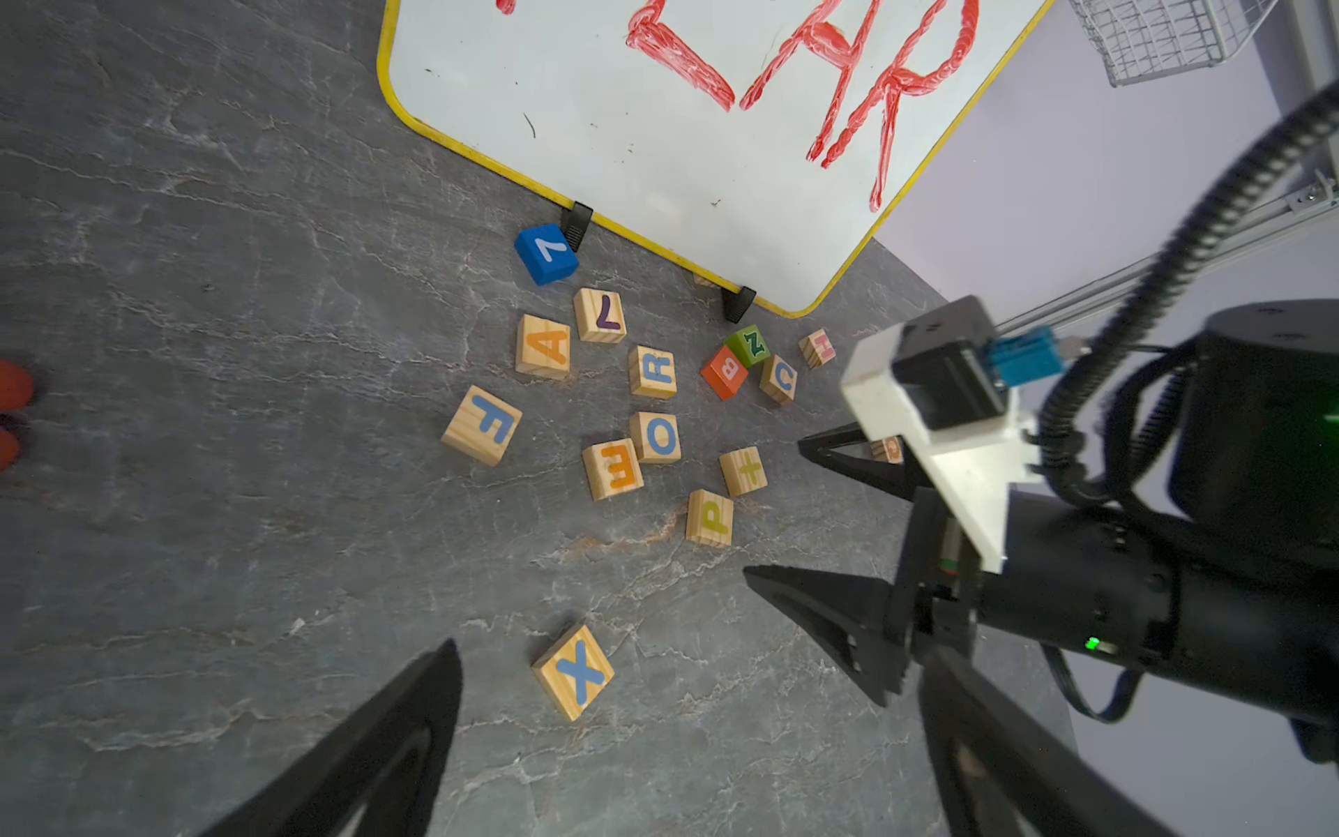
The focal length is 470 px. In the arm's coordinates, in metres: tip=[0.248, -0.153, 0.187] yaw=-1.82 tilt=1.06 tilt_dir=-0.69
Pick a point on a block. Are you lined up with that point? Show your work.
Block: at (574, 669)
Going straight down, the gripper lands at: (449, 664)
Error right in the image ~ 0.057 m
Error up in the image ~ -0.003 m
Image right, in the arm's axes = (cos(yaw), sin(yaw)) = (cos(-1.82), sin(-1.82)) = (-0.247, -0.969)
Image up, in the arm's axes = (-sin(yaw), cos(yaw)) = (0.969, -0.247)
Move = error right * image right + error up * image up = 0.057 * (-0.247, -0.969) + (-0.003) * (0.969, -0.247) = (-0.017, -0.054) m
Target = tip + move = (0.248, -0.153) + (-0.017, -0.054) = (0.231, -0.207) m
Length of the move = sqrt((-0.017)**2 + (-0.054)**2) = 0.057 m
Lined up (within 0.02 m)? 0.057 >= 0.02, so no
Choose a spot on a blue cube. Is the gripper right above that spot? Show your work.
Blue cube: at (541, 245)
Going straight down, the gripper lands at: (449, 664)
Error right in the image ~ 0.007 m
Error up in the image ~ 0.231 m
Image right, in the arm's axes = (cos(yaw), sin(yaw)) = (cos(-1.82), sin(-1.82)) = (-0.247, -0.969)
Image up, in the arm's axes = (-sin(yaw), cos(yaw)) = (0.969, -0.247)
Move = error right * image right + error up * image up = 0.007 * (-0.247, -0.969) + 0.231 * (0.969, -0.247) = (0.222, -0.064) m
Target = tip + move = (0.248, -0.153) + (0.222, -0.064) = (0.470, -0.217) m
Length of the move = sqrt(0.222**2 + (-0.064)**2) = 0.231 m
Lined up (within 0.02 m)? 0.231 >= 0.02, so no
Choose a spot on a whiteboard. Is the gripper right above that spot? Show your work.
Whiteboard: at (523, 82)
Going straight down, the gripper lands at: (449, 664)
Error right in the image ~ -0.031 m, ignoring height (the point only appears right of the landing spot because of the viewpoint)
Error up in the image ~ 0.289 m
Image right, in the arm's axes = (cos(yaw), sin(yaw)) = (cos(-1.82), sin(-1.82)) = (-0.247, -0.969)
Image up, in the arm's axes = (-sin(yaw), cos(yaw)) = (0.969, -0.247)
Move = error right * image right + error up * image up = -0.031 * (-0.247, -0.969) + 0.289 * (0.969, -0.247) = (0.288, -0.041) m
Target = tip + move = (0.248, -0.153) + (0.288, -0.041) = (0.536, -0.194) m
Length of the move = sqrt(0.288**2 + (-0.041)**2) = 0.291 m
Lined up (within 0.02 m)? 0.291 >= 0.02, so no
